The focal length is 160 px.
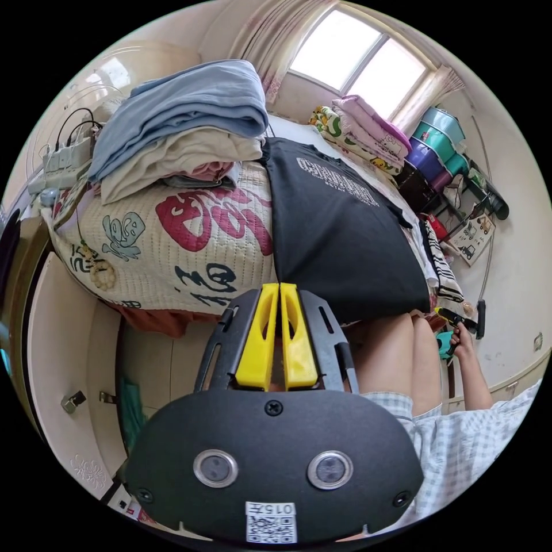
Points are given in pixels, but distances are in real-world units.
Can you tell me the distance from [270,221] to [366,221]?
273mm

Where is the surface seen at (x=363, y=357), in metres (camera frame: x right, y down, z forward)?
(0.193, 0.171, 0.311)

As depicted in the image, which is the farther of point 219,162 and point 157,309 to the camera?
point 157,309

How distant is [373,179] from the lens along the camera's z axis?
0.843 metres

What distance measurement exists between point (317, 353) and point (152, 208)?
266 millimetres

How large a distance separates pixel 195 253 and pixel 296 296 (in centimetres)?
16.8

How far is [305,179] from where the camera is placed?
14.61 inches

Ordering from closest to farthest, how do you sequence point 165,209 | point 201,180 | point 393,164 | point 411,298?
point 165,209
point 201,180
point 411,298
point 393,164

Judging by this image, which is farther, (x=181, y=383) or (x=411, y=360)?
(x=181, y=383)

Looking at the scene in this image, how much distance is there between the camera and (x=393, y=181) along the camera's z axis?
1.224m

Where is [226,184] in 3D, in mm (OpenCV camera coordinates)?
(-99, -189, 275)

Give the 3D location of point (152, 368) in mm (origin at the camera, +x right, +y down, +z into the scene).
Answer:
(-458, 315, 433)

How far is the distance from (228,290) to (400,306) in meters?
0.377

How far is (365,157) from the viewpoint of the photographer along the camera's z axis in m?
1.065

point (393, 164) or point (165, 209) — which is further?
point (393, 164)

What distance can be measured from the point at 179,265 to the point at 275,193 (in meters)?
0.231

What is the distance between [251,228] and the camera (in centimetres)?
24.3

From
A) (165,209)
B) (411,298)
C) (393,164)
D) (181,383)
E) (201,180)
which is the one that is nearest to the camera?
(165,209)

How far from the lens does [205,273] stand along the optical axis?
8.71 inches

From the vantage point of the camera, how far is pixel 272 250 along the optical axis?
0.246m

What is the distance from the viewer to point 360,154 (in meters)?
1.052

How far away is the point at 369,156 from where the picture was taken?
1.040 meters

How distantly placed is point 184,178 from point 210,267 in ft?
0.581
